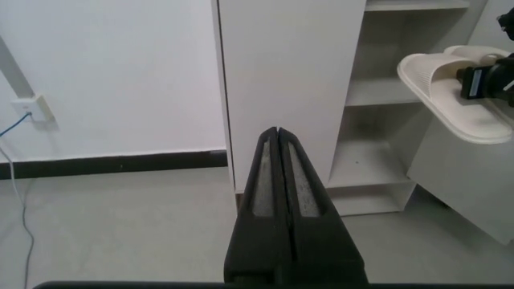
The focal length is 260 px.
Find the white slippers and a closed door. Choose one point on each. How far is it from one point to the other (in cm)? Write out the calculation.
White slippers: pixel (450, 88), depth: about 32.9 cm
Closed door: pixel (289, 72), depth: about 42.0 cm
Offset across the image: about 19.9 cm
Depth offset = 42.0 - 32.9 = 9.1 cm
Straight-line distance = sqrt(offset across the image^2 + depth offset^2) = sqrt(19.9^2 + 9.1^2) = 21.9 cm
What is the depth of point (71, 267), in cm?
58.2
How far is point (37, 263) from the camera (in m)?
0.590
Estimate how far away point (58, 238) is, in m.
0.636
